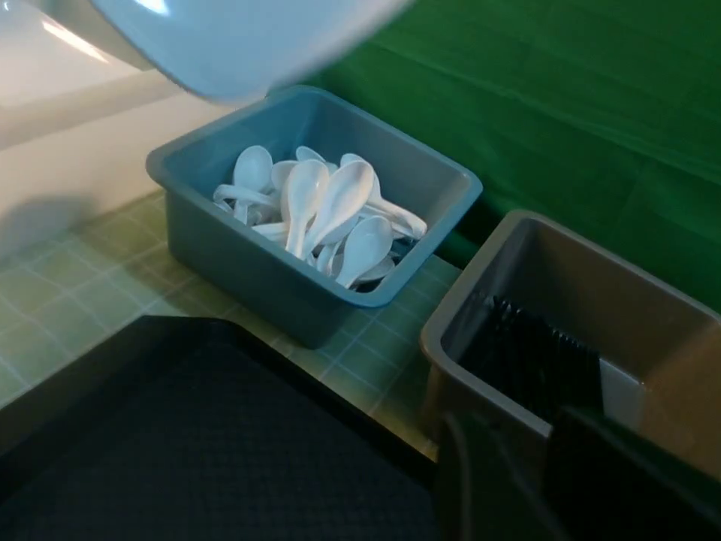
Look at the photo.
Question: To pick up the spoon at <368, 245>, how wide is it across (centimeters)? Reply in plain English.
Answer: The spoon at <368, 245>: about 3.8 centimetres.

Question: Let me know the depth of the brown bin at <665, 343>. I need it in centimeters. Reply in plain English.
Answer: Close to 65.5 centimetres.

